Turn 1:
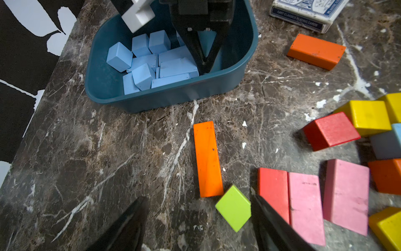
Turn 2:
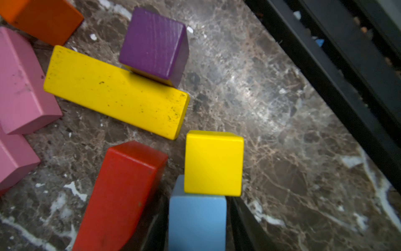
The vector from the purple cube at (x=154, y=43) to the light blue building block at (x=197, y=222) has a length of 8.9 cm.
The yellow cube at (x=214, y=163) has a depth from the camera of 7.3 cm.
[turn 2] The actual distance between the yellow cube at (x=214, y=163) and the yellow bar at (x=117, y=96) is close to 7.1 cm.
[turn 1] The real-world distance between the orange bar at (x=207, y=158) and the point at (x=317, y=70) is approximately 19.5 cm.
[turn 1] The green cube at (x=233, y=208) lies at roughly 14.7 cm from the camera.
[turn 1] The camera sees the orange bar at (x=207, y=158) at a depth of 18.3 cm.
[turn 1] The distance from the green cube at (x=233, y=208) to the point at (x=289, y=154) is 9.5 cm.
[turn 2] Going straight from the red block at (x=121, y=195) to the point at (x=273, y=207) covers 10.3 cm.
